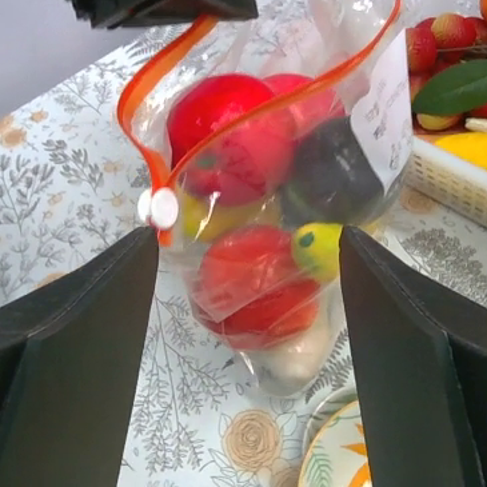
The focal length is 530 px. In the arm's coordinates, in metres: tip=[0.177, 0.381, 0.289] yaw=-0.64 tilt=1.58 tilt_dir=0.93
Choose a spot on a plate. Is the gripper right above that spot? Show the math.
Plate: pixel (335, 460)
Going straight down, the gripper lands at: (309, 433)
Error right in the picture ≈ 0.014 m
Error up in the picture ≈ -0.012 m
Picture right, in the arm's axes = (cos(yaw), sin(yaw)) = (cos(-0.64), sin(-0.64)) = (0.802, -0.597)
Picture up, in the arm's axes = (-sin(yaw), cos(yaw)) = (0.597, 0.802)
Move = error right × picture right + error up × picture up = 0.014 × (0.802, -0.597) + (-0.012) × (0.597, 0.802) = (0.004, -0.018) m
Target = tip + move = (0.177, 0.381) + (0.004, -0.018) = (0.181, 0.363) m
Length of the move = √(0.004² + (-0.018)²) = 0.018 m
Lined up (within 0.02 m)? 0.018 < 0.02, so yes
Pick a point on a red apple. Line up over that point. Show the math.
Red apple: pixel (323, 106)
Going straight down, the gripper lands at: (309, 433)
Error right in the picture ≈ 0.027 m
Error up in the picture ≈ 0.091 m
Picture right, in the arm's axes = (cos(yaw), sin(yaw)) = (cos(-0.64), sin(-0.64)) = (0.802, -0.597)
Picture up, in the arm's axes = (-sin(yaw), cos(yaw)) = (0.597, 0.802)
Move = error right × picture right + error up × picture up = 0.027 × (0.802, -0.597) + 0.091 × (0.597, 0.802) = (0.076, 0.057) m
Target = tip + move = (0.177, 0.381) + (0.076, 0.057) = (0.253, 0.438) m
Length of the move = √(0.076² + 0.057²) = 0.095 m
Lined up before the move (within 0.02 m)? 0.095 ≥ 0.02, so no
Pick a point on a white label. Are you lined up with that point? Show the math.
White label: pixel (382, 130)
Going straight down, the gripper lands at: (309, 433)
Error right in the picture ≈ 0.054 m
Error up in the picture ≈ 0.097 m
Picture right, in the arm's axes = (cos(yaw), sin(yaw)) = (cos(-0.64), sin(-0.64)) = (0.802, -0.597)
Picture up, in the arm's axes = (-sin(yaw), cos(yaw)) = (0.597, 0.802)
Move = error right × picture right + error up × picture up = 0.054 × (0.802, -0.597) + 0.097 × (0.597, 0.802) = (0.101, 0.046) m
Target = tip + move = (0.177, 0.381) + (0.101, 0.046) = (0.278, 0.427) m
Length of the move = √(0.101² + 0.046²) = 0.111 m
Lined up (within 0.02 m)? 0.111 ≥ 0.02, so no
